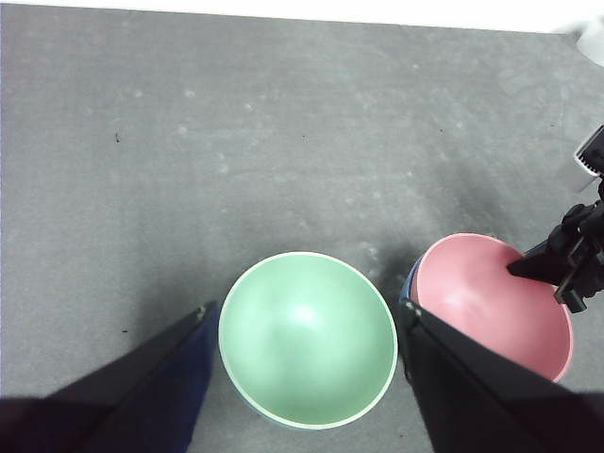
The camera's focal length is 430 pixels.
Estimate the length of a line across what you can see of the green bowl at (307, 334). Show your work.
Actual size ≈ 14.9 cm
Edge pixels: (308, 252), (308, 427)
Apparent size = 427 - 252 = 175 px
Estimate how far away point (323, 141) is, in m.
0.60
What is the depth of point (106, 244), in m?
0.44
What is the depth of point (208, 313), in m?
0.12
